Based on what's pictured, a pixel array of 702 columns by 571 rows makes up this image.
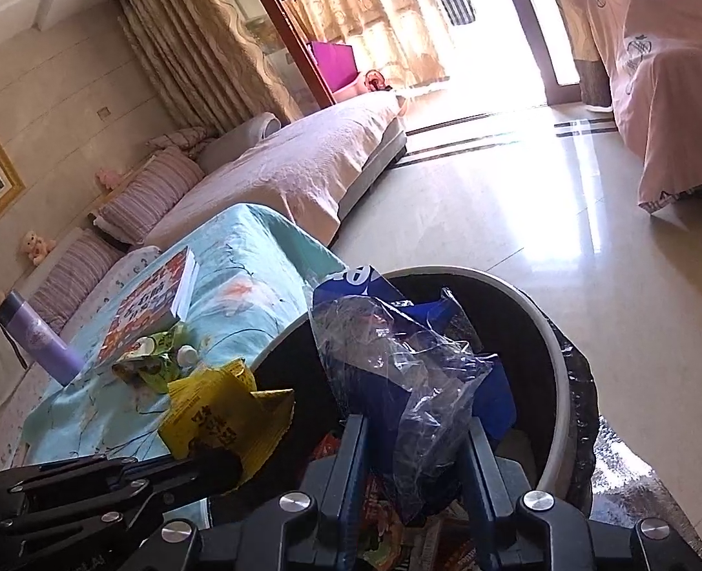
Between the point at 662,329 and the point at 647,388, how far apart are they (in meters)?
0.15

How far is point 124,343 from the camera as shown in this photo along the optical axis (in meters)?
0.44

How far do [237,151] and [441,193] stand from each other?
139.3cm

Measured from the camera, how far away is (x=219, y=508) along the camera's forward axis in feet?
0.61

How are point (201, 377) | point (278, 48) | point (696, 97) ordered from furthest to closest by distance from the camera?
point (278, 48) → point (696, 97) → point (201, 377)

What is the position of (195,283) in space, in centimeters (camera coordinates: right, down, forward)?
(-21.3, -0.6, 51.5)

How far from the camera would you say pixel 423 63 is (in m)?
3.11

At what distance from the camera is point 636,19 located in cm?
70.7

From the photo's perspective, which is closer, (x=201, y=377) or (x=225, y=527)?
(x=225, y=527)

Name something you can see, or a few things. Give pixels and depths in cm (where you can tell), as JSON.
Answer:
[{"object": "bin", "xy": [555, 372], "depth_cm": 13.6}, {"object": "purple bottle", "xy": [38, 339]}, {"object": "sofa", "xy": [283, 165], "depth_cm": 140.1}]

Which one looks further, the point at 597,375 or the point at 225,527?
the point at 597,375

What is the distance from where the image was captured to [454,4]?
8.597 feet

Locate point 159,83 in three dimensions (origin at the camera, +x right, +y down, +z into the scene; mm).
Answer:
(-1514, -1562, 2530)

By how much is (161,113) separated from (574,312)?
313.0 cm

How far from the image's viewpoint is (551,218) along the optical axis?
1.06 metres

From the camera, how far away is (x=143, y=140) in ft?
8.50

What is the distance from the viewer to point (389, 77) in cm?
326.9

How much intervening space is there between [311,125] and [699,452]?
186.4 cm
